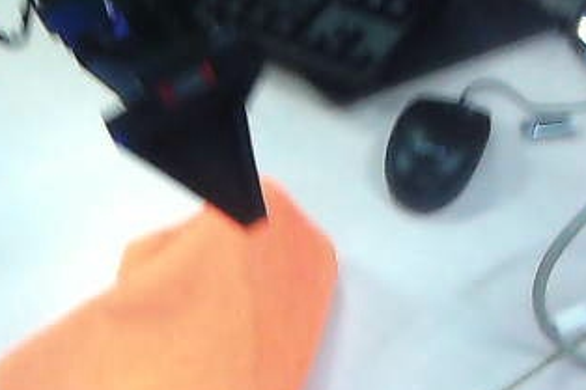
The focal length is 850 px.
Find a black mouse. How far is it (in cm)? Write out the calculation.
Location: (435, 152)
Endpoints: (391, 133), (473, 174)
Apparent span = √((473 - 391)² + (174 - 133)²) = 92 px
Real span ≈ 6.0 cm
Distance = focal length × real span / apparent span = 850 × 6.0 / 92 = 55.4 cm
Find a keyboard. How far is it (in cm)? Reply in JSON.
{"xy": [338, 6], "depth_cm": 65.8}
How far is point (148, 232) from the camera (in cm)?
57.1
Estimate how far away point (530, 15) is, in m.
0.695
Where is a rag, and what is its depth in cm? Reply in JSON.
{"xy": [172, 372], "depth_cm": 49.1}
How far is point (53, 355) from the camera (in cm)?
48.8
